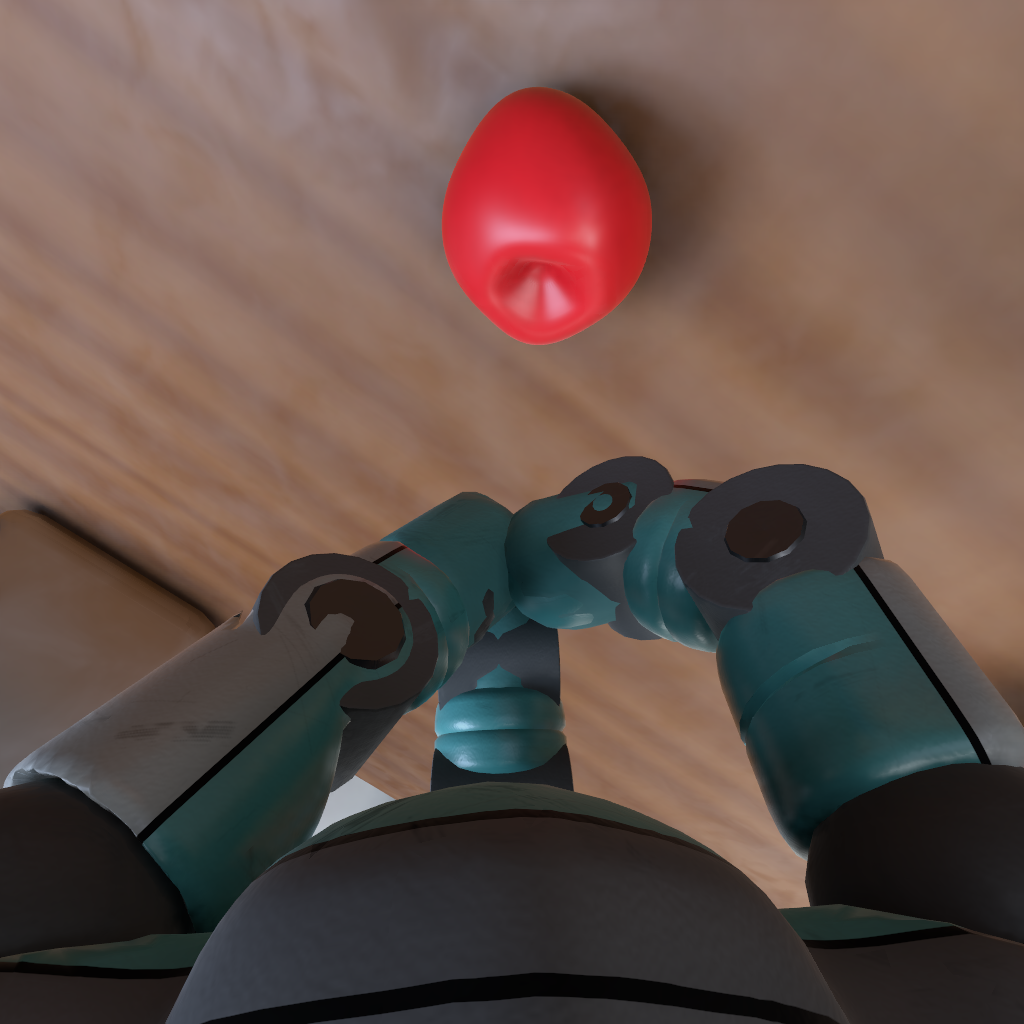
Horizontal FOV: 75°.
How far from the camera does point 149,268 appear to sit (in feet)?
1.027

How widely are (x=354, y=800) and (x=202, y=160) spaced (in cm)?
250.7

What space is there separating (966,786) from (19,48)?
1.199 ft

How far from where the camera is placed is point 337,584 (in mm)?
82

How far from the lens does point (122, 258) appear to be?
1.033 ft

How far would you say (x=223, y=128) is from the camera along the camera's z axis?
0.251 meters

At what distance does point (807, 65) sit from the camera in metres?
0.177

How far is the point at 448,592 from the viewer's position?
9.4 centimetres

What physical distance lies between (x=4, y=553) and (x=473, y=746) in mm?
526

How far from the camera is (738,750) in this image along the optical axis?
1.342 feet

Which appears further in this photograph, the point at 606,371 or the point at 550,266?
the point at 606,371

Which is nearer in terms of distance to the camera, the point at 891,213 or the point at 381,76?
the point at 891,213

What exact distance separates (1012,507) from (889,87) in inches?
5.93

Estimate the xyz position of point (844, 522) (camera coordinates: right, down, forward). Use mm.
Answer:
(37, 1, 75)

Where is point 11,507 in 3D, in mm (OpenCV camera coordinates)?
(-411, -4, 551)

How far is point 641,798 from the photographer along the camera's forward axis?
0.499 m

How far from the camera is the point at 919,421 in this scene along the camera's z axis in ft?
0.759

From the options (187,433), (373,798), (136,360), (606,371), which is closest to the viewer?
(606,371)

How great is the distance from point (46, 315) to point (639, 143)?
1.091ft

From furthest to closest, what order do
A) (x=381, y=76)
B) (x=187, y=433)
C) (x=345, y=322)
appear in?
(x=187, y=433), (x=345, y=322), (x=381, y=76)

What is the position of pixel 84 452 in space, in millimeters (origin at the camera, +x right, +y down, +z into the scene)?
(-286, -40, 449)

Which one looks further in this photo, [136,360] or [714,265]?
[136,360]

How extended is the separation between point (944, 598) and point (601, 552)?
0.820 ft
